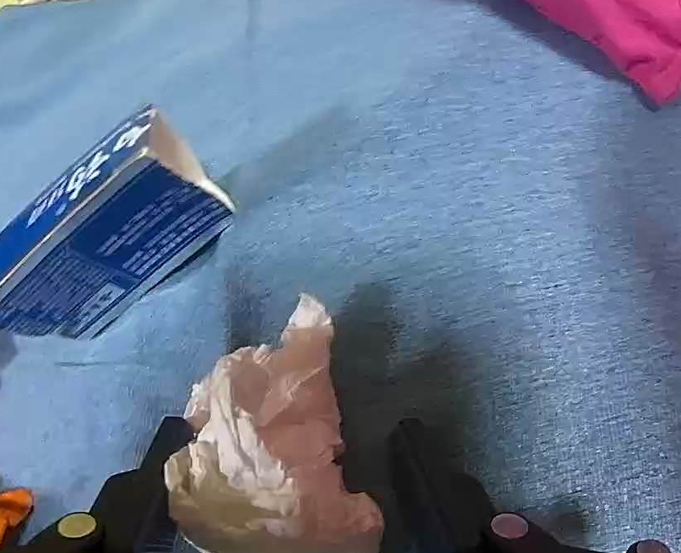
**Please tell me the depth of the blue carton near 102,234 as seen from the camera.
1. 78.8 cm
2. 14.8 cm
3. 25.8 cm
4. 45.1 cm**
2. 14.8 cm

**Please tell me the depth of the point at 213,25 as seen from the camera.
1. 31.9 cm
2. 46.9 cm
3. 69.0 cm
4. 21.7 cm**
1. 31.9 cm

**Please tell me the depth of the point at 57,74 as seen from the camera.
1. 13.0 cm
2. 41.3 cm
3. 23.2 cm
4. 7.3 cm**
2. 41.3 cm

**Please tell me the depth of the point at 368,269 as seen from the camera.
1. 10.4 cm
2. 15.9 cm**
2. 15.9 cm

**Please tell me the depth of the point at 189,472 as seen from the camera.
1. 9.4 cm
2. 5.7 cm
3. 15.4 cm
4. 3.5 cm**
1. 9.4 cm

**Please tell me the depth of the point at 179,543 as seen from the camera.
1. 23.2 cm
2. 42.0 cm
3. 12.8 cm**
3. 12.8 cm

